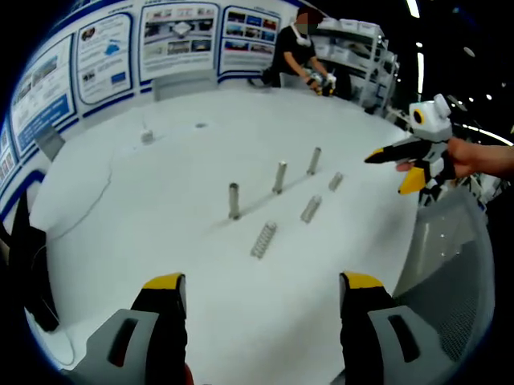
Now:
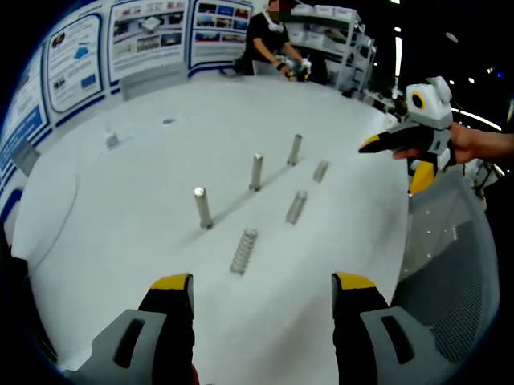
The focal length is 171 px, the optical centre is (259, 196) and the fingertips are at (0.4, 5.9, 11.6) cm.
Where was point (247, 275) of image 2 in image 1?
[265, 261]
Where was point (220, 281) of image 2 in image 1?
[241, 262]
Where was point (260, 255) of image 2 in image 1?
[276, 246]
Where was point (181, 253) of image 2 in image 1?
[209, 238]
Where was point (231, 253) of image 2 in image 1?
[253, 241]
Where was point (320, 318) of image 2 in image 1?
[328, 315]
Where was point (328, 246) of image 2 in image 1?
[335, 245]
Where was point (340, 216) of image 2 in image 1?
[348, 220]
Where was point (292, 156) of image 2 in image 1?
[312, 166]
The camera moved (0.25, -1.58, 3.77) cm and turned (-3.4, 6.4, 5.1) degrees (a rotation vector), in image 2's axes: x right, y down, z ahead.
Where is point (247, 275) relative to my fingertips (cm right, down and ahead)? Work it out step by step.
In image 1: (265, 261)
Lens distortion: too large to triangulate
Depth ≈ 16.2 cm
Right of the camera ≈ -1.3 cm
Down from the camera ≈ 8.1 cm
From the fingertips = (right, down, depth) - fingertips = (-1.3, 8.1, 16.2) - (0.4, 5.9, 11.6) = (-1.7, 2.2, 4.6) cm
Between the fingers? no
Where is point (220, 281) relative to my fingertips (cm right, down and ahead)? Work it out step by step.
In image 1: (241, 262)
Lens distortion: too large to triangulate
Depth ≈ 15.4 cm
Right of the camera ≈ -4.0 cm
Down from the camera ≈ 8.6 cm
From the fingertips = (right, down, depth) - fingertips = (-4.0, 8.6, 15.4) - (0.4, 5.9, 11.6) = (-4.4, 2.7, 3.8) cm
Between the fingers? no
